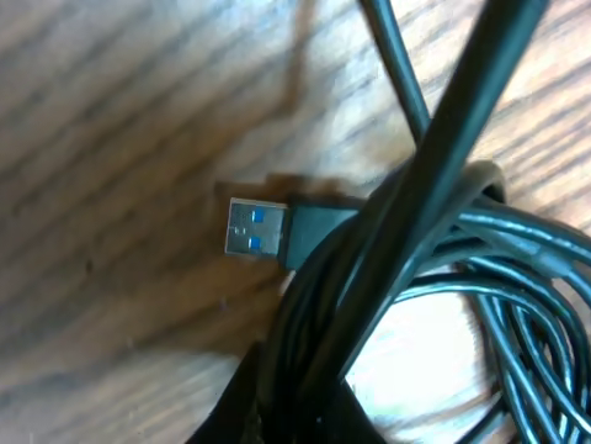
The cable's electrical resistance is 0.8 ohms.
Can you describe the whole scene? A bundle of dark cable lies looped on a wood-grained surface, with a USB plug poking out from it. Dark gripper fingers reach in from the bottom edge. A bright patch of light shows on the surface inside the loops.
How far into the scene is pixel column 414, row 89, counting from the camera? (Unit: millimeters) 87 mm
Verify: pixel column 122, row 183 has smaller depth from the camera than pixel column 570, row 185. yes
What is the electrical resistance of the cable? 0.8 ohms
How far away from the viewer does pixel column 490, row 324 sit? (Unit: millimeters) 104 mm
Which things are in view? A coiled dark cable, a USB plug, a wood-grained surface and the dark tips of a gripper.
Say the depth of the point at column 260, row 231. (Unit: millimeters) 90 mm
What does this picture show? It shows a coiled dark cable with a USB plug on a wood-grained surface, seen close up from above.
